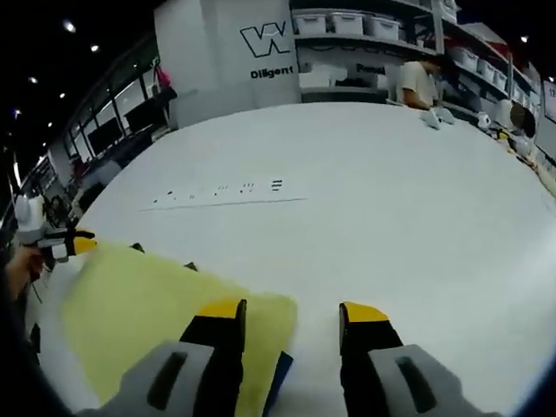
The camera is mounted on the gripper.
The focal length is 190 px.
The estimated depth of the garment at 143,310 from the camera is 5.5 in.
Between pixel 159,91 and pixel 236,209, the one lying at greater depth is pixel 159,91.
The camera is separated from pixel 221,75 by 73.3 in.
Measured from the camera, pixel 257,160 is 13.3 in away.
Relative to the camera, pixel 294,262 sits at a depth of 6.7 in.
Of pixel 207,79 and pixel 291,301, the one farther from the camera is pixel 207,79.
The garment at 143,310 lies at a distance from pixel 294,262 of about 6.7 in.
